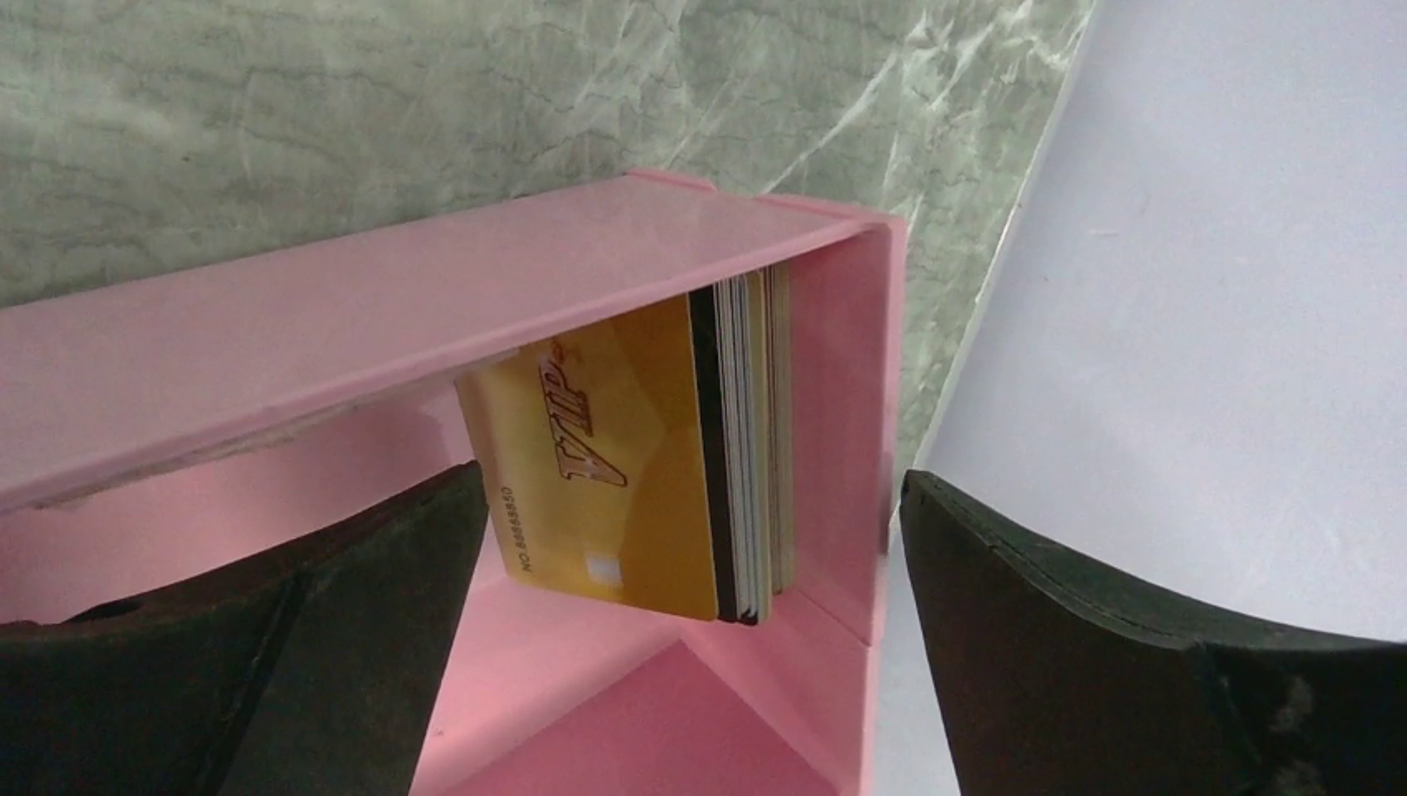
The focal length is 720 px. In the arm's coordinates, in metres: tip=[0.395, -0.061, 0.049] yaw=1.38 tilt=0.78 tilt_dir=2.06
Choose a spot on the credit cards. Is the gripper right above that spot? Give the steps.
Credit cards: at (739, 448)
Spot straight below the gripper: (688, 485)
Gap right in the image ≈ 0.000 m
Gap up in the image ≈ 0.015 m
Image right, in the arm's axes = (cos(yaw), sin(yaw)) = (cos(1.38), sin(1.38)) = (0.190, 0.982)
Image up, in the arm's axes = (-sin(yaw), cos(yaw)) = (-0.982, 0.190)
Move = gap right · image right + gap up · image up = 0.000 · (0.190, 0.982) + 0.015 · (-0.982, 0.190) = (-0.015, 0.003) m
Target = tip + move = (0.395, -0.061) + (-0.015, 0.003) = (0.380, -0.058) m
Length of the move = √((-0.015)² + 0.003²) = 0.015 m
Lined up (within 0.02 m)? 0.015 < 0.02, so yes
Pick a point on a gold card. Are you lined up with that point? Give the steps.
Gold card: at (598, 481)
Spot straight below the gripper: (688, 485)
Gap right in the image ≈ -0.018 m
Gap up in the image ≈ 0.005 m
Image right, in the arm's axes = (cos(yaw), sin(yaw)) = (cos(1.38), sin(1.38)) = (0.190, 0.982)
Image up, in the arm's axes = (-sin(yaw), cos(yaw)) = (-0.982, 0.190)
Move = gap right · image right + gap up · image up = -0.018 · (0.190, 0.982) + 0.005 · (-0.982, 0.190) = (-0.008, -0.017) m
Target = tip + move = (0.395, -0.061) + (-0.008, -0.017) = (0.387, -0.078) m
Length of the move = √((-0.008)² + (-0.017)²) = 0.019 m
Lined up (within 0.02 m)? 0.019 < 0.02, so yes
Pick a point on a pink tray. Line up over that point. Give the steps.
Pink tray: at (332, 340)
Spot straight below the gripper: (688, 485)
Gap right in the image ≈ -0.061 m
Gap up in the image ≈ 0.048 m
Image right, in the arm's axes = (cos(yaw), sin(yaw)) = (cos(1.38), sin(1.38)) = (0.190, 0.982)
Image up, in the arm's axes = (-sin(yaw), cos(yaw)) = (-0.982, 0.190)
Move = gap right · image right + gap up · image up = -0.061 · (0.190, 0.982) + 0.048 · (-0.982, 0.190) = (-0.059, -0.051) m
Target = tip + move = (0.395, -0.061) + (-0.059, -0.051) = (0.336, -0.112) m
Length of the move = √((-0.059)² + (-0.051)²) = 0.078 m
Lined up to begin with (within 0.02 m)? 0.078 ≥ 0.02, so no
